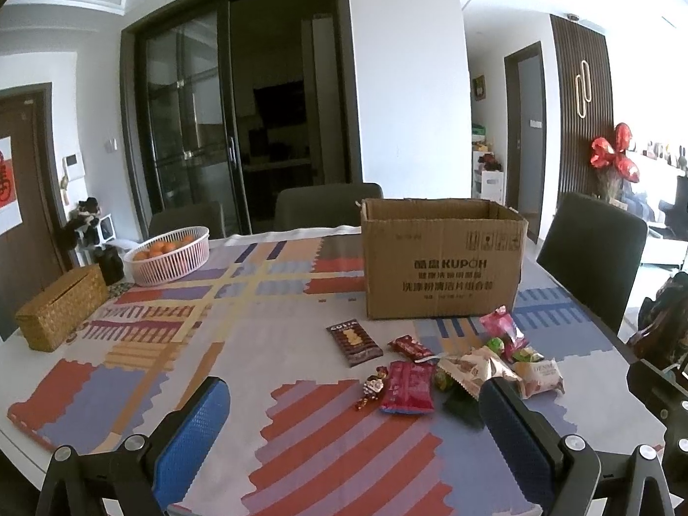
open gripper how much for the red packet at (407,387), in millimeters? Format: JSON
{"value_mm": 48}
Say the depth of the red packet at (407,387). Give it in millimeters. Format: JSON
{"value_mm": 310}
Kindly provide the distance between the brown chocolate packet at (354,343) and the red packet at (407,387). Give it in millimeters. Format: JSON
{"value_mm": 108}
How far away from the viewer does the open cardboard box sit, in millimeters? Format: JSON
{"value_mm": 397}
